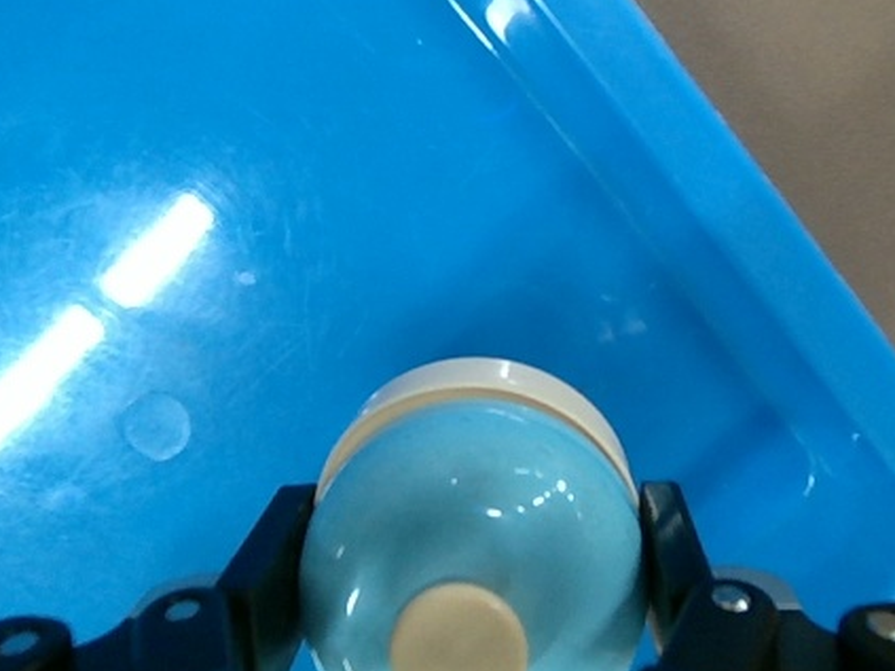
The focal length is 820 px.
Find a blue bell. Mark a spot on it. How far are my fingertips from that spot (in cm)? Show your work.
Where the fingertips would meet: at (477, 517), depth ~ 16.4 cm
Blue bell: at (477, 545), depth ~ 12.2 cm
Forward = object depth - fingertip depth = 12.2 - 16.4 = -4.2 cm
Right of the fingertips ~ 0.3 cm
Down from the fingertips ~ -1.1 cm
Total distance = sqrt(forward**2 + right**2 + down**2) = sqrt((-4.2)**2 + 0.3**2 + (-1.1)**2) = 4.4 cm
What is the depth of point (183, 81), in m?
0.175
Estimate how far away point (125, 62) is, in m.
0.174
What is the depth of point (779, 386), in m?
0.183
